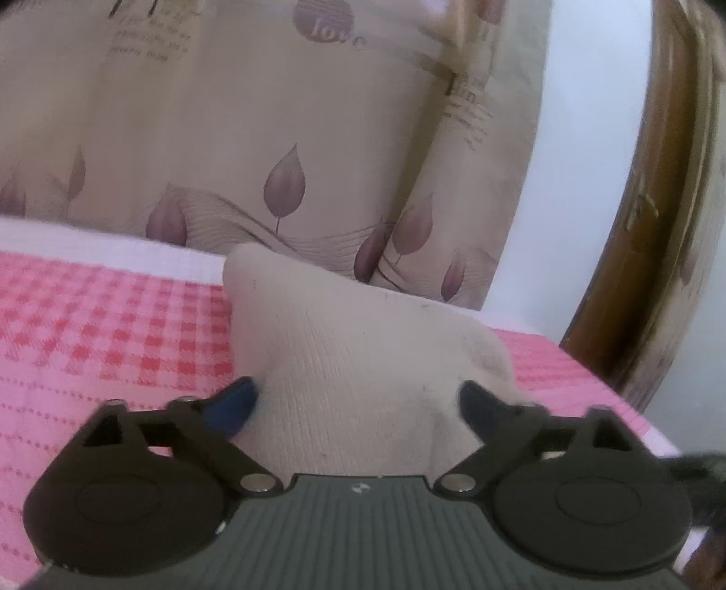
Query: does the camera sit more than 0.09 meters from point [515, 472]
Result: no
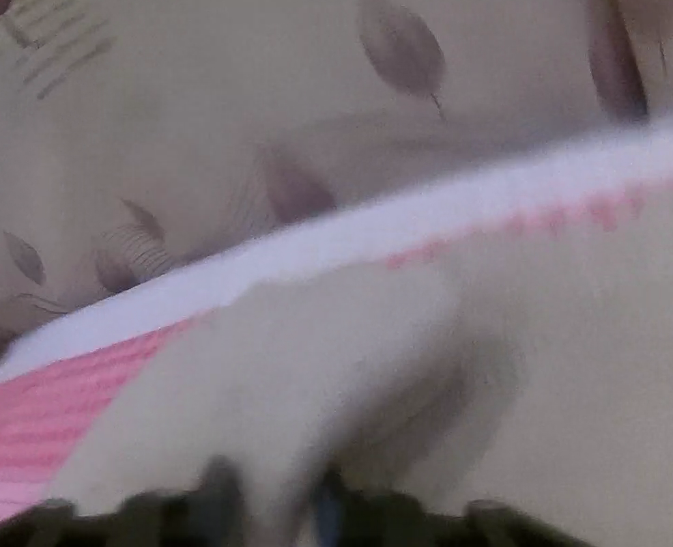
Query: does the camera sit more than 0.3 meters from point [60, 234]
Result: yes
